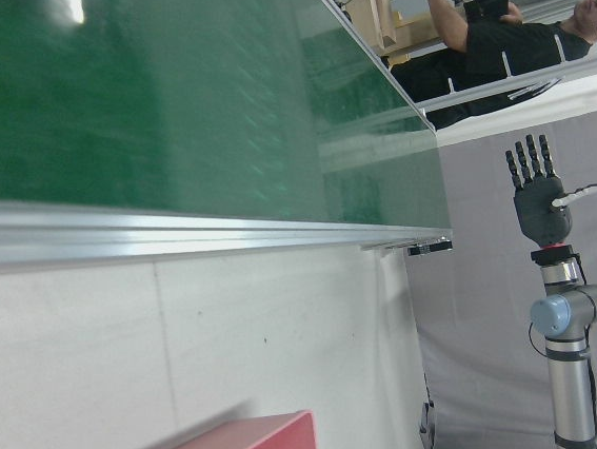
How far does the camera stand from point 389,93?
2.559 feet

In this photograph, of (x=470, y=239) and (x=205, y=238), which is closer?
(x=205, y=238)

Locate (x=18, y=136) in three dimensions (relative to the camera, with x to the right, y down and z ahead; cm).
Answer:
(-9.5, -3.0, 16.7)

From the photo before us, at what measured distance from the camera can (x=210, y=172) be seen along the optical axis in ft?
0.885

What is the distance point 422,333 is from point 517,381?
0.304m

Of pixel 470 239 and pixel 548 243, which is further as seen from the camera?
pixel 470 239

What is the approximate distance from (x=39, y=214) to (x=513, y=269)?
143.8cm

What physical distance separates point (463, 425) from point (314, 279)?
94.3cm

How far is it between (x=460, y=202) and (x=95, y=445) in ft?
4.180

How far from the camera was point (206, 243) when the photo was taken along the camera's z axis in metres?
0.256

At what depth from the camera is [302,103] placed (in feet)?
1.367

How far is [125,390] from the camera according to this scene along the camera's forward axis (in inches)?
17.68

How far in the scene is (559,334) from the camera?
3.081ft

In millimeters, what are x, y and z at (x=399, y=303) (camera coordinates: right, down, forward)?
(293, 228, 1397)

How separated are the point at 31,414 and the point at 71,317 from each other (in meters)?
0.080

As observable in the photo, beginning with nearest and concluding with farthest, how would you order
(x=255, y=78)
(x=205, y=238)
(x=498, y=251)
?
(x=205, y=238)
(x=255, y=78)
(x=498, y=251)

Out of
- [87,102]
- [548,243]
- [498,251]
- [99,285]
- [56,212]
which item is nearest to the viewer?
[56,212]

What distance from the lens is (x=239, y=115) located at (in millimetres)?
311

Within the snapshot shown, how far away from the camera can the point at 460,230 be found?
1.469 metres

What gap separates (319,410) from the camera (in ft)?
2.637

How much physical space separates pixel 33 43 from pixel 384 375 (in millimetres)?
1105

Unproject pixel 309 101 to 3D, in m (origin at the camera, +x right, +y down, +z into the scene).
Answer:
(0.009, -0.109, 0.431)

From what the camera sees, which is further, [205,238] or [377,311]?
[377,311]
